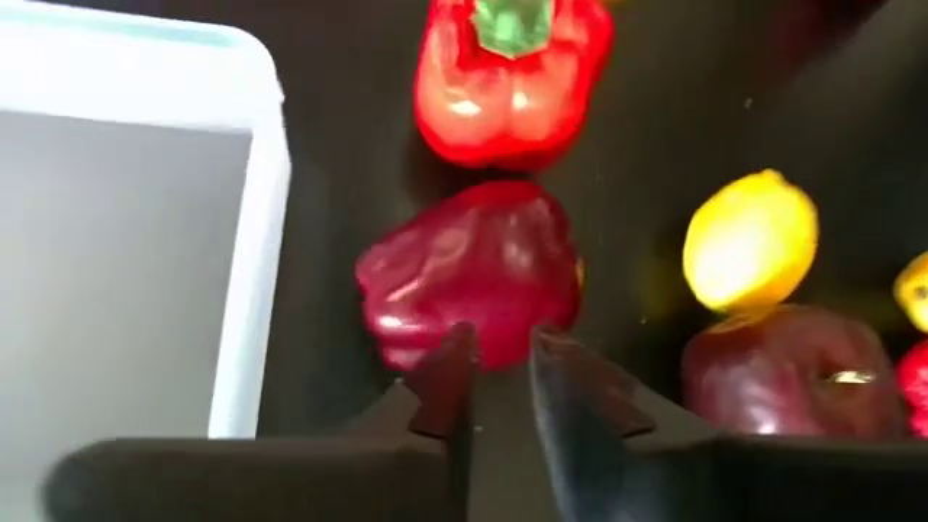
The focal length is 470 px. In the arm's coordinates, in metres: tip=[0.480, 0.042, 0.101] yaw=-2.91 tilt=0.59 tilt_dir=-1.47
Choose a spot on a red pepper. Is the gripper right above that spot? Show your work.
Red pepper: pixel (508, 73)
Where the gripper would land: (470, 361)
Error right in the image ≈ 0.009 m
Error up in the image ≈ 0.104 m
Image right, in the arm's axes = (cos(yaw), sin(yaw)) = (cos(-2.91), sin(-2.91)) = (-0.973, -0.230)
Image up, in the arm's axes = (-sin(yaw), cos(yaw)) = (0.230, -0.973)
Move = error right × image right + error up × image up = 0.009 × (-0.973, -0.230) + 0.104 × (0.230, -0.973) = (0.015, -0.103) m
Target = tip + move = (0.480, 0.042) + (0.015, -0.103) = (0.495, -0.061) m
Distance to move = √(0.015² + (-0.103)²) = 0.104 m
Lined up (within 0.02 m)? 0.104 ≥ 0.02, so no
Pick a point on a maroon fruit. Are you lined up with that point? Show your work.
Maroon fruit: pixel (471, 283)
Where the gripper would land: (470, 361)
Error right in the image ≈ -0.003 m
Error up in the image ≈ 0.024 m
Image right, in the arm's axes = (cos(yaw), sin(yaw)) = (cos(-2.91), sin(-2.91)) = (-0.973, -0.230)
Image up, in the arm's axes = (-sin(yaw), cos(yaw)) = (0.230, -0.973)
Move = error right × image right + error up × image up = -0.003 × (-0.973, -0.230) + 0.024 × (0.230, -0.973) = (0.008, -0.023) m
Target = tip + move = (0.480, 0.042) + (0.008, -0.023) = (0.488, 0.019) m
Distance to move = √(0.008² + (-0.023)²) = 0.024 m
Lined up (within 0.02 m)? 0.024 ≥ 0.02, so no
